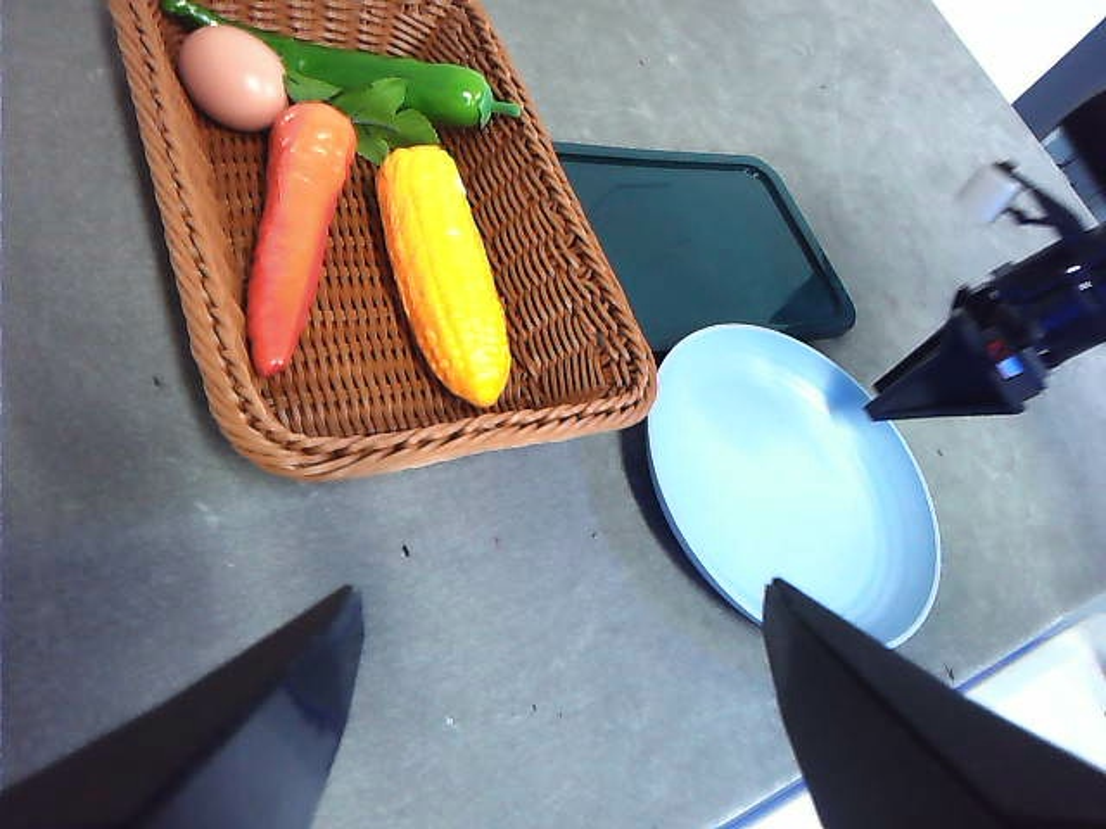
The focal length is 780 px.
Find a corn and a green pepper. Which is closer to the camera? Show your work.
Corn: pixel (436, 249), depth ≈ 35.9 cm
Green pepper: pixel (451, 94), depth ≈ 41.5 cm
Depths: 35.9 < 41.5
Closer to the camera: corn
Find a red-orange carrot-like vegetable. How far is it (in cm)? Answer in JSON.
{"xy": [313, 142], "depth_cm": 36.3}
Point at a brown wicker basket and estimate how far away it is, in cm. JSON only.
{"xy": [358, 406], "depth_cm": 35.3}
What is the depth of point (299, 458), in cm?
27.4
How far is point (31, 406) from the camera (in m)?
0.303
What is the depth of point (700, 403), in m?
0.470
